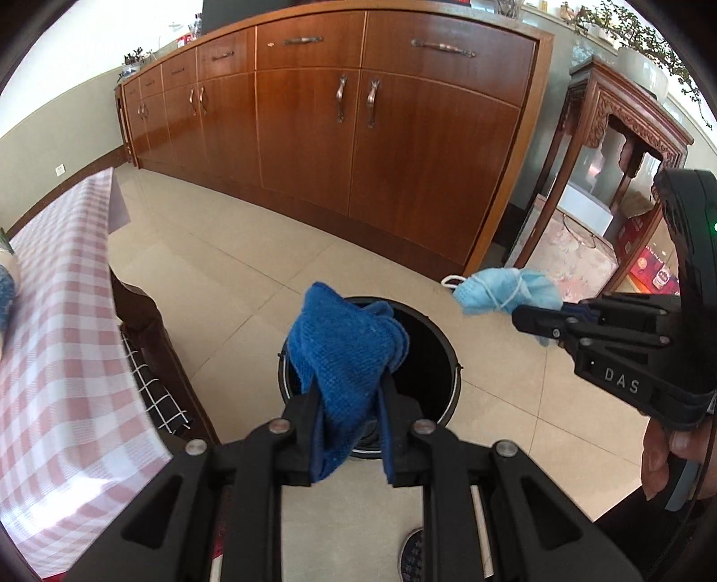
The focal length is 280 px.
Depth to the point at column 581, row 293, please. Measure in inches. Round it.

23

Depth to the mask at column 501, row 291, please. Measure in inches. Round it.

6

Depth to the open black trash bin at column 441, row 354, please. Measure in inches. Round it.

15

Depth to the long wooden cabinet at column 359, row 117, please. Measure in inches. Round it.

23

Depth to the point at column 508, row 112, please. Measure in inches. Round it.

15

Depth to the point at column 455, row 301, please. Measure in inches. Round it.

30

